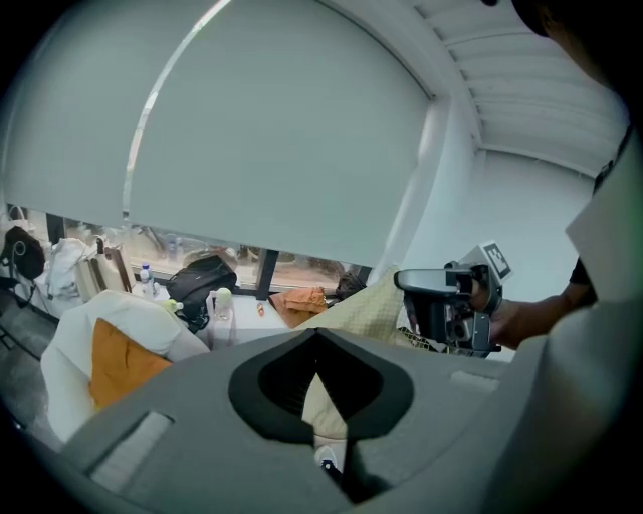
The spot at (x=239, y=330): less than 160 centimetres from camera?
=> yes
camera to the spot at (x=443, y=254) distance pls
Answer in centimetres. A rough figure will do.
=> 137
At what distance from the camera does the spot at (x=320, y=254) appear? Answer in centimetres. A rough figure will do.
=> 101
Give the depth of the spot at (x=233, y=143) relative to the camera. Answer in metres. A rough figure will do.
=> 0.56
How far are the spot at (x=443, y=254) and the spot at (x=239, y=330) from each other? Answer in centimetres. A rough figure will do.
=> 194
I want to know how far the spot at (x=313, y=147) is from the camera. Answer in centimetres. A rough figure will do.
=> 72
